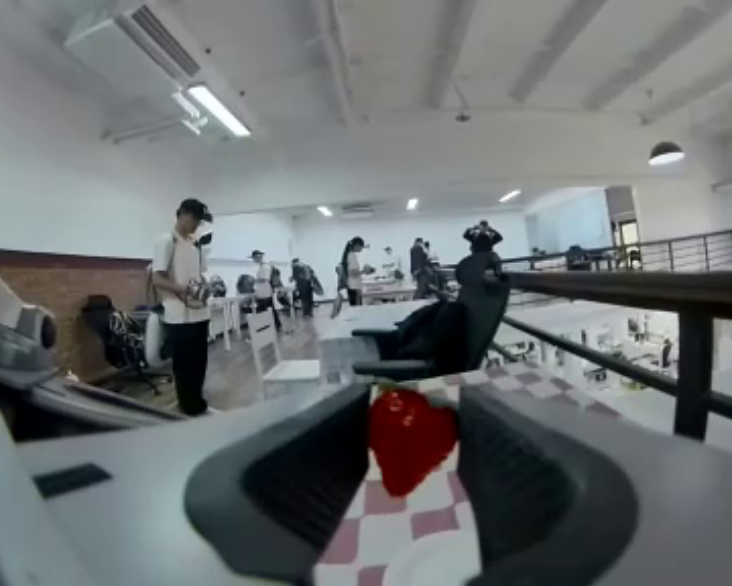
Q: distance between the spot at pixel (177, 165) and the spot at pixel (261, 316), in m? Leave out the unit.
3.207
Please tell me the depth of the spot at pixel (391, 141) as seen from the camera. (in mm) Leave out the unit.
3971
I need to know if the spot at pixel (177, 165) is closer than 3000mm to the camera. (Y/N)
N
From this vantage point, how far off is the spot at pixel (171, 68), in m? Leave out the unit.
1.890
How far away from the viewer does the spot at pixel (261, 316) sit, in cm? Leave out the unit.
219.2
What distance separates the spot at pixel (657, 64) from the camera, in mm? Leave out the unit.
2123
